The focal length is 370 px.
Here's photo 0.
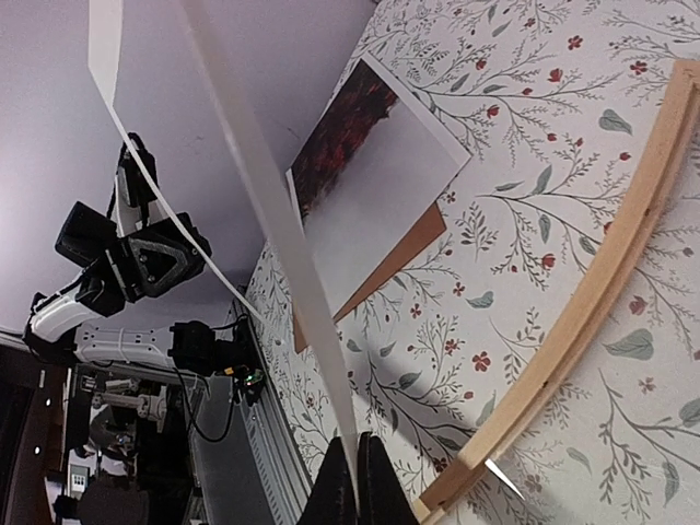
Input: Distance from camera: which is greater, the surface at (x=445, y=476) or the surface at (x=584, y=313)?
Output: The surface at (x=445, y=476).
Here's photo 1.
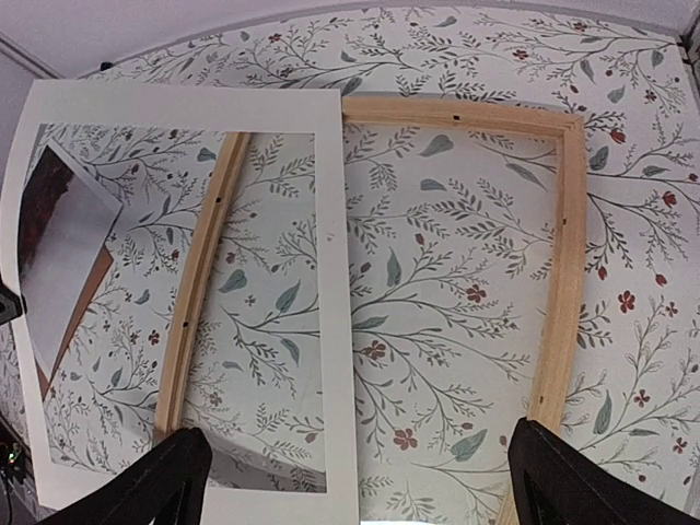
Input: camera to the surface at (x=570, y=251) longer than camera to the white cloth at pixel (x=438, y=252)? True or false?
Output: False.
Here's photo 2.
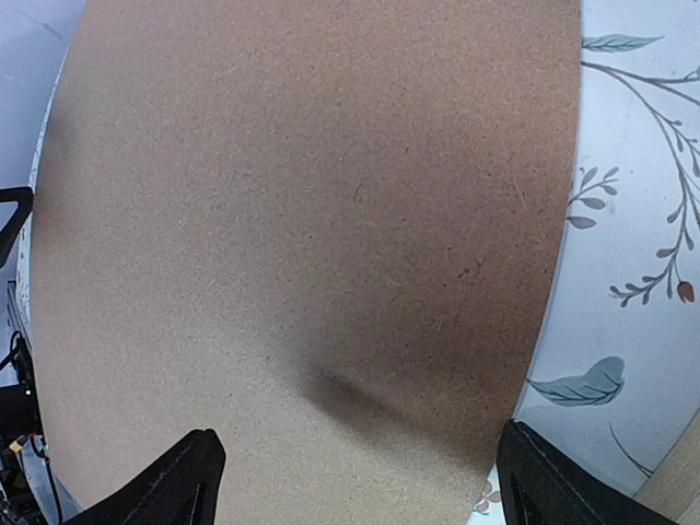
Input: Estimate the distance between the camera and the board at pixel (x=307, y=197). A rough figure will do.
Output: Approximately 12cm.
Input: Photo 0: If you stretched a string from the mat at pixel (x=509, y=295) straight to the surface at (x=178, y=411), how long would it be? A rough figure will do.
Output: Approximately 143cm.
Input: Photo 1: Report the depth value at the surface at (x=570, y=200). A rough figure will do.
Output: Approximately 25cm.
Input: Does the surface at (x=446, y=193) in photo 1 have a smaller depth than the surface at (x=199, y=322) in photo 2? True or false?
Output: False.
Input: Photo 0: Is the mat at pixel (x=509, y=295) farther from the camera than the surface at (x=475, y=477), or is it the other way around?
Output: The mat at pixel (x=509, y=295).
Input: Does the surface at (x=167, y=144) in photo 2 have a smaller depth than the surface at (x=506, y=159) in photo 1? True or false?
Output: True.
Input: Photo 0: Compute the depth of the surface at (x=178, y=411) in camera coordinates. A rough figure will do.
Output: Approximately 129cm.
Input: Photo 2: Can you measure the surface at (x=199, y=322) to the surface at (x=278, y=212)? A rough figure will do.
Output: Approximately 6cm.
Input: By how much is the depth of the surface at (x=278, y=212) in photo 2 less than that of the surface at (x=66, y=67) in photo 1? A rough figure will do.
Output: 46cm.
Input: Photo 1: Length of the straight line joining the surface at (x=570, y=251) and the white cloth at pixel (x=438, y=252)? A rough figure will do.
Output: Approximately 10cm.
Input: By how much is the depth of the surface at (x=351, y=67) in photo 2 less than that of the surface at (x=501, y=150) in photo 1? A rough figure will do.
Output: 18cm.
